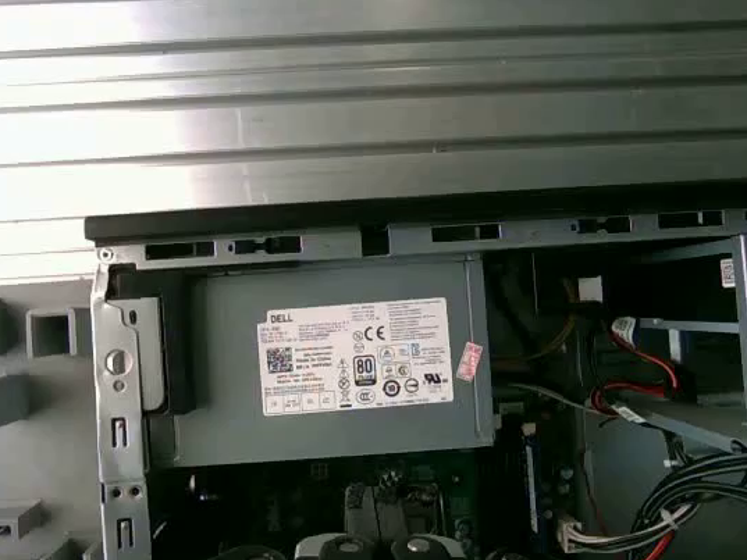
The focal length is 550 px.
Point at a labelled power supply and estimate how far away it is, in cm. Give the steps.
Location: (326, 363)
Edge pixels: (312, 265), (324, 457)
Size in the image = √((324 - 312)² + (457 - 265)²) = 192 px
Actual size ≈ 7.7 cm
Depth = focal length · actual size / size in the image = 550 · 7.7 / 192 = 22.1 cm
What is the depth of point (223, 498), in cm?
35.8
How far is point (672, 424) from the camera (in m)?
0.275
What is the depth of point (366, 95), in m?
0.385
